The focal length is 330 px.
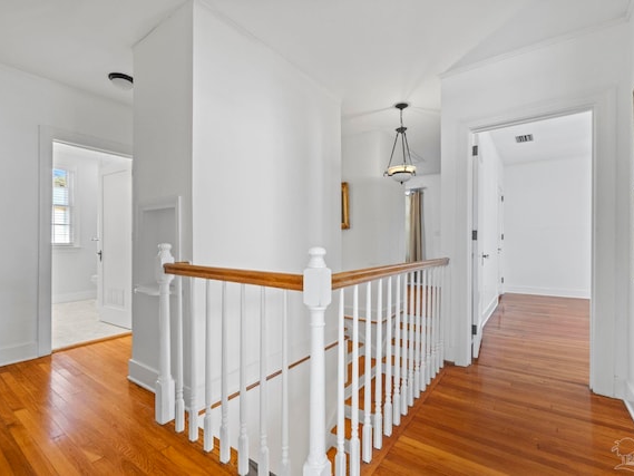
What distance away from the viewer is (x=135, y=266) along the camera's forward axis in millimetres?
2518

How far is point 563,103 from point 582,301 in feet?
14.9

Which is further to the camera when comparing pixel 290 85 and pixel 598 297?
pixel 290 85

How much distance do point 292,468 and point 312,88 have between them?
3367 mm

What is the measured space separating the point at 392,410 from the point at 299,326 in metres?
1.20

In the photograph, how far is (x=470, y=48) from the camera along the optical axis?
2788 mm

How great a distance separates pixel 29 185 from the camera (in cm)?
291

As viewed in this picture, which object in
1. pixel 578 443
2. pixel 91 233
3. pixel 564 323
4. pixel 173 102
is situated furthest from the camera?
pixel 91 233

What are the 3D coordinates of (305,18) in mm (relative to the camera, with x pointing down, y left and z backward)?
(-1580, 80, -2342)

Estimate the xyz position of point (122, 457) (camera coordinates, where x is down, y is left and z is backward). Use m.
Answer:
(1.08, 0.96, -1.60)

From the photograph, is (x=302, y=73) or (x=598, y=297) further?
(x=302, y=73)

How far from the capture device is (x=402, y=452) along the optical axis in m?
1.68

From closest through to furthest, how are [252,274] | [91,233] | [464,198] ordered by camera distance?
[252,274], [464,198], [91,233]

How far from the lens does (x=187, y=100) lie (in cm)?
209

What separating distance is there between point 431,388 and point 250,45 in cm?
288

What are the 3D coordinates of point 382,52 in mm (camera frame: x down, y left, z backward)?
(-1602, -570, -2815)

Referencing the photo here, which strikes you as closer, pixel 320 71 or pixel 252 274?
pixel 252 274

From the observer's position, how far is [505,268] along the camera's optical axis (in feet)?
21.0

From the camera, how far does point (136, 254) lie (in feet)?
8.23

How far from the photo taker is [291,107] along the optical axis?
2869 millimetres

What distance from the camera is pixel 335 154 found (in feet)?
11.5

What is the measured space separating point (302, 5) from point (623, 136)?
91.8 inches

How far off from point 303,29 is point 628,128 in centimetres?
234
